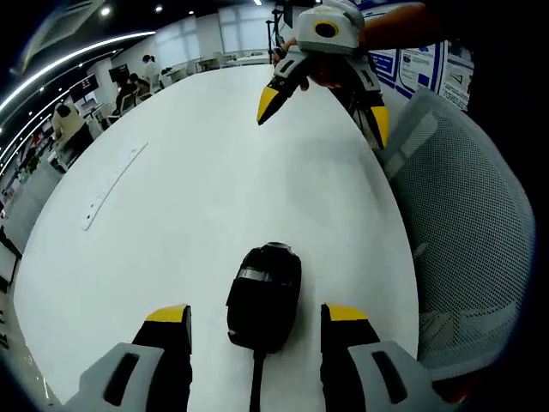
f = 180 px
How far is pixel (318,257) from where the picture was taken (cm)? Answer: 20.4 cm
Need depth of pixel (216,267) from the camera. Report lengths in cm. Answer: 20.4 cm
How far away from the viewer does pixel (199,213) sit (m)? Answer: 0.252 m
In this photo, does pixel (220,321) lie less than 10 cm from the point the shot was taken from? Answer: no
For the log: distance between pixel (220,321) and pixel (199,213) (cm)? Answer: 15.2 cm
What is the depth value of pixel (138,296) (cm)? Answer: 18.1 cm
